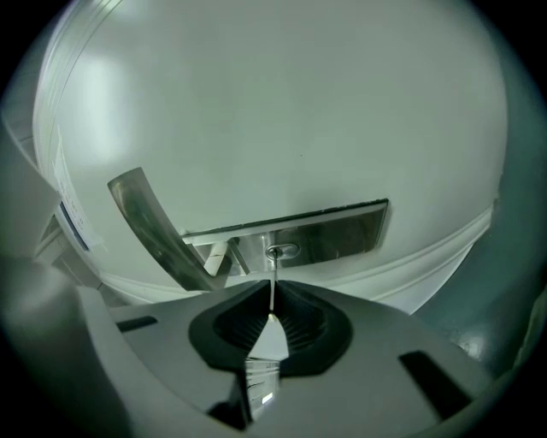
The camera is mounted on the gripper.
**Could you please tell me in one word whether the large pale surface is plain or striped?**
Plain

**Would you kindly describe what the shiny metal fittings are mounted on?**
A pale, whitish door

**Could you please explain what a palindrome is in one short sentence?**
A palindrome is a word or phrase that reads the same forwards and backwards.

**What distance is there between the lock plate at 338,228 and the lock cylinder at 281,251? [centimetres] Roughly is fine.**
7 centimetres

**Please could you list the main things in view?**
Door, handle, metal plate, lock, key, gripper

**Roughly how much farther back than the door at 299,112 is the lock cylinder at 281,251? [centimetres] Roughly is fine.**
6 centimetres

